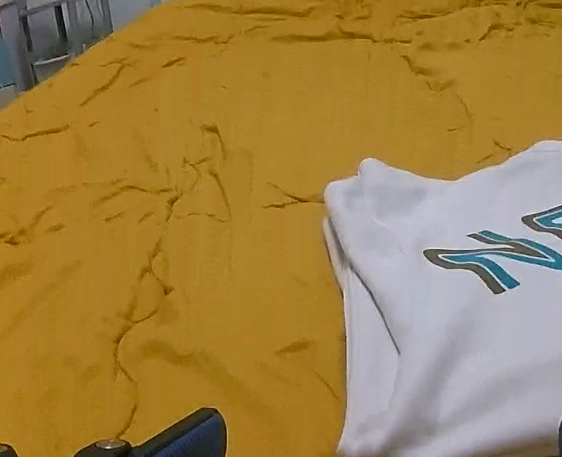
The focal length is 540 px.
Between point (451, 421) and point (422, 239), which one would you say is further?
point (422, 239)

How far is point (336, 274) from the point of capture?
362 mm

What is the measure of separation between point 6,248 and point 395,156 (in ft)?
1.378

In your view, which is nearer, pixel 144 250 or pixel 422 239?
pixel 422 239

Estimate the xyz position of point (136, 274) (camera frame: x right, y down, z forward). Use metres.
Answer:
(-0.112, 0.033, 0.404)

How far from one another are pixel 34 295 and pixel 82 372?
131 millimetres

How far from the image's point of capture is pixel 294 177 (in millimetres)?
547

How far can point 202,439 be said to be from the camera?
127 millimetres

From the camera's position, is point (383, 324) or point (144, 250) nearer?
point (383, 324)

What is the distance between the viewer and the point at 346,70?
35.90 inches

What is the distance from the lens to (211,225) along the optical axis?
1.581 ft

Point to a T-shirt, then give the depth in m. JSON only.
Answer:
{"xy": [504, 324], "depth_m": 0.250}

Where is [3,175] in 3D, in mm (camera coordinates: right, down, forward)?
(-388, -80, 673)

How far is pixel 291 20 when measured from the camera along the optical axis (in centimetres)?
141.9

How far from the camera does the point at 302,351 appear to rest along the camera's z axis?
0.296m

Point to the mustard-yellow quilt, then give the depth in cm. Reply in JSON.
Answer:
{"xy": [171, 162], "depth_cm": 62.9}

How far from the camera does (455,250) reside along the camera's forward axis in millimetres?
333

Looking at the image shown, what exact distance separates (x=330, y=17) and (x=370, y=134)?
95.4cm

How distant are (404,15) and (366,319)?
1.300 meters
